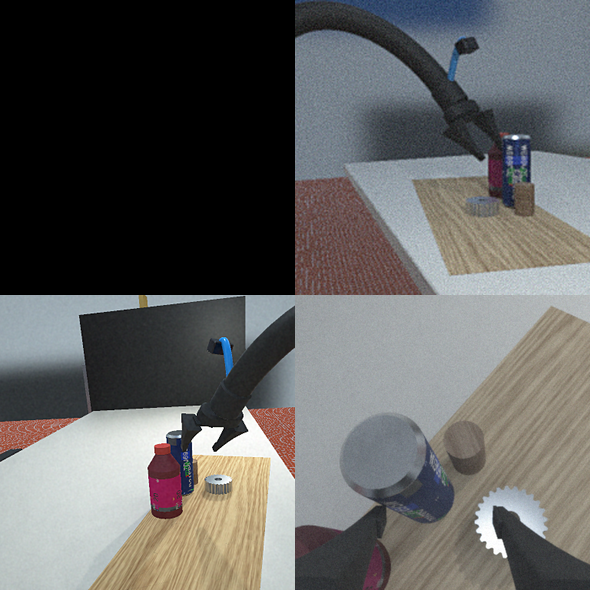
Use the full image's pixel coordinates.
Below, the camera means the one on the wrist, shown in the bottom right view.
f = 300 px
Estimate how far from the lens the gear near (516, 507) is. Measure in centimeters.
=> 25.2 centimeters
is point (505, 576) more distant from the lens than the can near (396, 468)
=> yes
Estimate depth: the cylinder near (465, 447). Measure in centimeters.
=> 24.7 centimeters
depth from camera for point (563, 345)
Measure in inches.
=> 12.9 inches
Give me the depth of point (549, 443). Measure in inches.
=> 11.5 inches
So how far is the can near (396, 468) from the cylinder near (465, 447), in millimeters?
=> 96 millimeters
